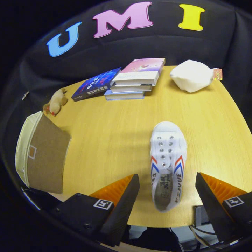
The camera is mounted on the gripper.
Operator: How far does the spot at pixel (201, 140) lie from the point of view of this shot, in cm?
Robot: Around 25.4 cm.
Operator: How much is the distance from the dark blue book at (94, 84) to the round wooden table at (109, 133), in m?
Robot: Around 0.306 m.
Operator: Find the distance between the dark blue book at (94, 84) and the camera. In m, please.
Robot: Around 0.515 m.
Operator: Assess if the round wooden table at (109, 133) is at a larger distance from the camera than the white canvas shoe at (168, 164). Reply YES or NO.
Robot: YES.
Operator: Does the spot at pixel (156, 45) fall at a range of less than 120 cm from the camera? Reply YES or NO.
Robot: YES.
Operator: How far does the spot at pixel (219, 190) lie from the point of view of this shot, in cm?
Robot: Around 6.3 cm.
